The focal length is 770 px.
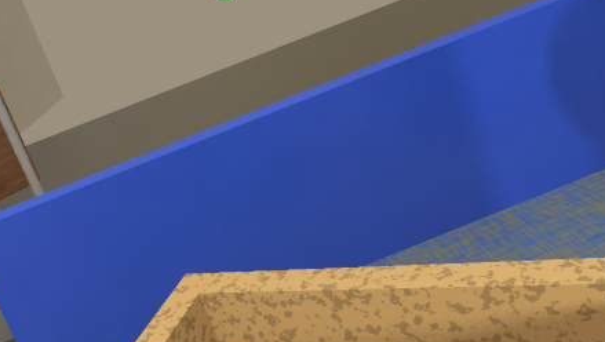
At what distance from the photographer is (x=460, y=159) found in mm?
695

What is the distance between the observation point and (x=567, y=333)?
0.840 ft

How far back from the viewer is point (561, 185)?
73.1cm

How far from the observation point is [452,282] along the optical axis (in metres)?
0.264

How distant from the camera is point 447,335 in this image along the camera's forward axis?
0.893 feet
